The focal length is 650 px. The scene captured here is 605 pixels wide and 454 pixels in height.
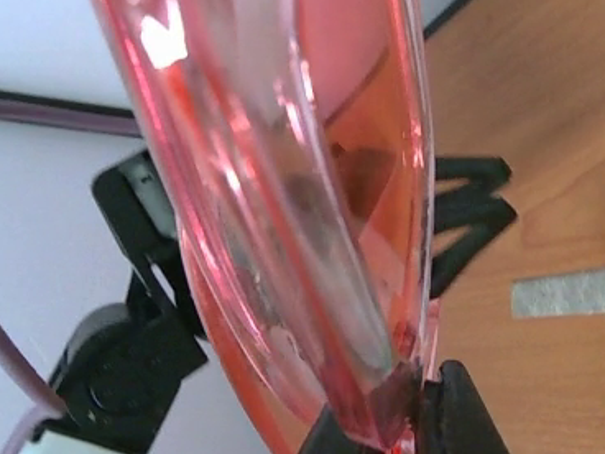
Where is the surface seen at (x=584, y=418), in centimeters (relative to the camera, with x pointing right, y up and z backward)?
(15.7, -10.7, -35.0)

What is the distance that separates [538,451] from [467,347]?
9.6 cm

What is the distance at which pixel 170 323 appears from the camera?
0.360 metres

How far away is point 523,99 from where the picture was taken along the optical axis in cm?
42.2

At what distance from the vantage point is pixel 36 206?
791 millimetres

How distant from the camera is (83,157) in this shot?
2.679ft

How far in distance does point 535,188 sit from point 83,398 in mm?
288

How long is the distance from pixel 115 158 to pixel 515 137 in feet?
1.802

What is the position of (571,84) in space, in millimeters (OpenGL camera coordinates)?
(167, 88, -377)

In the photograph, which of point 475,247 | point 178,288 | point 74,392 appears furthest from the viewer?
point 178,288

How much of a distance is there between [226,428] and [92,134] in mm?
392

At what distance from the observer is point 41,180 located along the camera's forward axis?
798 millimetres

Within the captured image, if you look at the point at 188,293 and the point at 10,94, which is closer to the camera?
the point at 188,293

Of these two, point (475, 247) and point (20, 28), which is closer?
point (475, 247)

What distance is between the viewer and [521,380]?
1.322ft

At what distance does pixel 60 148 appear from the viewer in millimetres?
810

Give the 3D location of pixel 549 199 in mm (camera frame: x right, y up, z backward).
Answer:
(156, 17, -390)

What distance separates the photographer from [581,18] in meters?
0.371

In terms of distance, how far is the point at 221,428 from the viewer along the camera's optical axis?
808mm

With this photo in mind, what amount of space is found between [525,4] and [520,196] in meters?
0.138

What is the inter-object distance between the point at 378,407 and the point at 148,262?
0.977ft

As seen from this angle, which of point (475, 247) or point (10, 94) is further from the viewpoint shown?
point (10, 94)

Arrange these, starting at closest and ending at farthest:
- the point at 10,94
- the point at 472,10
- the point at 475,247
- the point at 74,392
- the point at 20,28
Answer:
the point at 475,247, the point at 74,392, the point at 472,10, the point at 20,28, the point at 10,94
